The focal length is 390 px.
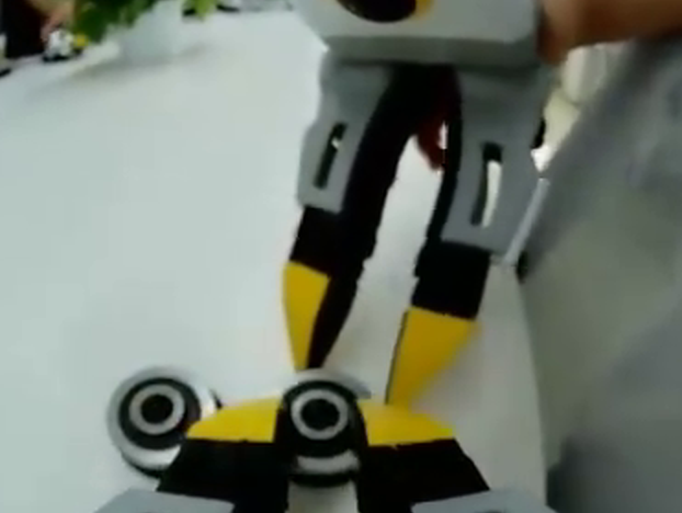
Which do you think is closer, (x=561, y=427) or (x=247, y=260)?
(x=561, y=427)

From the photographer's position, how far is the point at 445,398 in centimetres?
15.5

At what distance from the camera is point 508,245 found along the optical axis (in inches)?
4.43

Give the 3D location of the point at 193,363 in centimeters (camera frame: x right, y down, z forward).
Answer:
(-6.3, 4.8, 15.8)

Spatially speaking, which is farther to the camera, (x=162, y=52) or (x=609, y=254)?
(x=162, y=52)

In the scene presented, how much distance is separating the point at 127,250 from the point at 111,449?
5.02 inches

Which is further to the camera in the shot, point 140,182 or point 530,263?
point 140,182

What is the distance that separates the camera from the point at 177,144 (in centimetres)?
33.1

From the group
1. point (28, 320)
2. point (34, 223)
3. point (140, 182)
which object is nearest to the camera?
point (28, 320)

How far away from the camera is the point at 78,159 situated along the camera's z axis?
30.4cm

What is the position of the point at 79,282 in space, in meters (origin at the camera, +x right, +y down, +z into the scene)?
(-0.147, 0.018, 0.186)

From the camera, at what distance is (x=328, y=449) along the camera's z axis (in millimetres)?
117

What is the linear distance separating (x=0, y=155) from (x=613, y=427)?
1.898ft

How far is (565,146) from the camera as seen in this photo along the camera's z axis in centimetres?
23.3

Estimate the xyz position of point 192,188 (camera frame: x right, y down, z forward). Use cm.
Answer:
(-10.9, -4.9, 27.1)

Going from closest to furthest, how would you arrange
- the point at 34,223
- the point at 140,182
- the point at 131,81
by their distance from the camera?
the point at 34,223
the point at 140,182
the point at 131,81

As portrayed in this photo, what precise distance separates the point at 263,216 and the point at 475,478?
21.0 cm

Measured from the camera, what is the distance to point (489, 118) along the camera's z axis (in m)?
0.113

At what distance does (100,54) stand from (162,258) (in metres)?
0.955

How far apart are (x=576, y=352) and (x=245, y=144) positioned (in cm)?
30.5

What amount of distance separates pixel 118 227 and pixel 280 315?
0.134 m

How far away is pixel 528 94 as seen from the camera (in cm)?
10.7

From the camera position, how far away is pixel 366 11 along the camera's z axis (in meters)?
0.091
